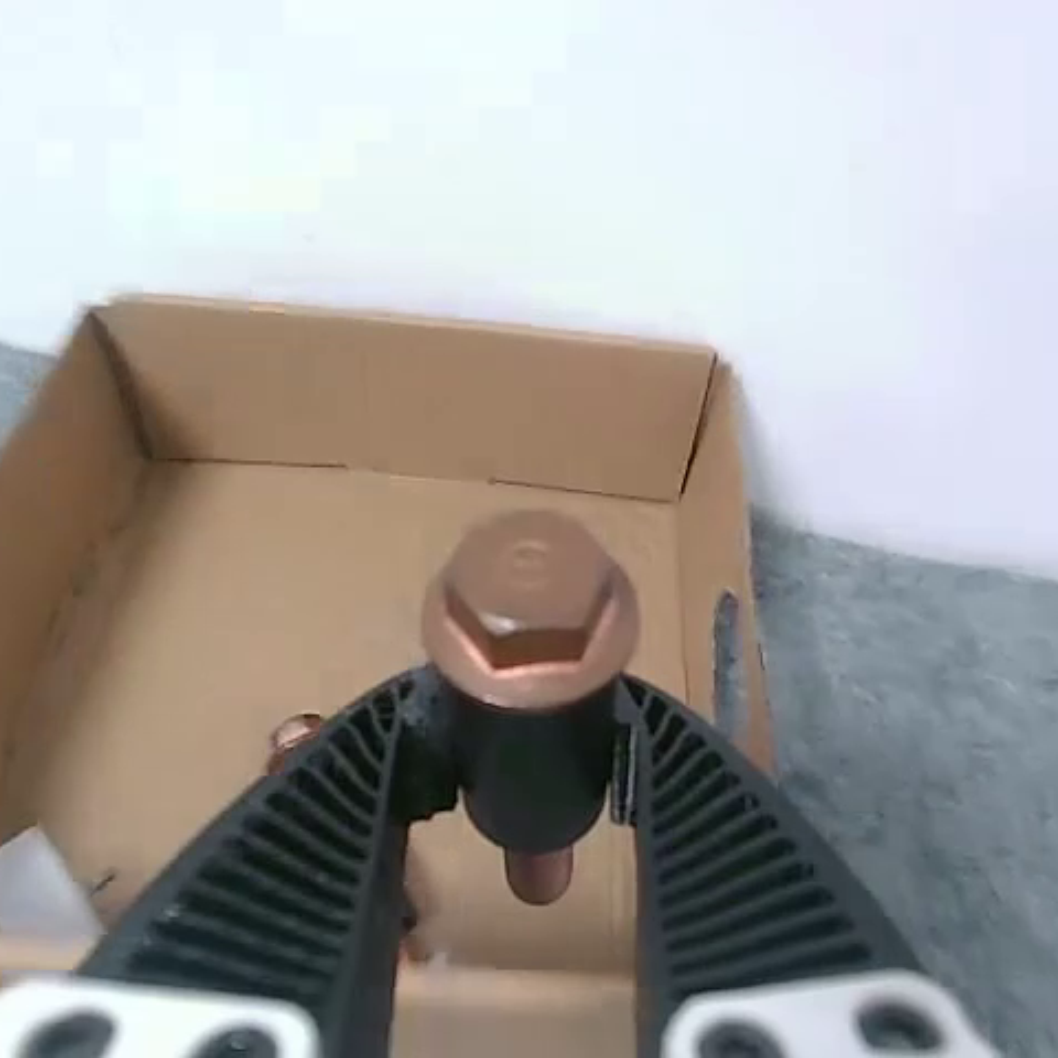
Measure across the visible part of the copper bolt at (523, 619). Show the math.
True span ≈ 2.1 cm
Edge pixels: (453, 682), (603, 549)
Span in the image = √((603 − 453)² + (682 − 549)²) = 200 px
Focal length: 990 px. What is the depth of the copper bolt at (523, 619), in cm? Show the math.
Distance from the camera = focal length × true span / span in the image = 990 × 2.1 / 200 = 10.4 cm
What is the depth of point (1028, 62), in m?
0.240
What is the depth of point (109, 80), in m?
0.290
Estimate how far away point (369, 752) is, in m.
0.109
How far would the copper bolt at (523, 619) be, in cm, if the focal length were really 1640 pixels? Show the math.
Distance from the camera = focal length × true span / span in the image = 1640 × 2.1 / 200 = 17.2 cm
